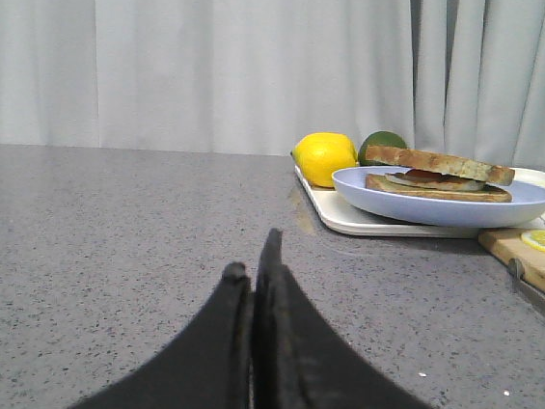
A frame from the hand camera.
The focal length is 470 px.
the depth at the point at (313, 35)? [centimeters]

74.0

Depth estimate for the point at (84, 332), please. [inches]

11.6

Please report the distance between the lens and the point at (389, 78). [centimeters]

76.8

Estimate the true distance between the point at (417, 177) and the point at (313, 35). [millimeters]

342

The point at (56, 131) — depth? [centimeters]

75.9

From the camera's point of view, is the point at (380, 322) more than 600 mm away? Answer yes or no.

No.

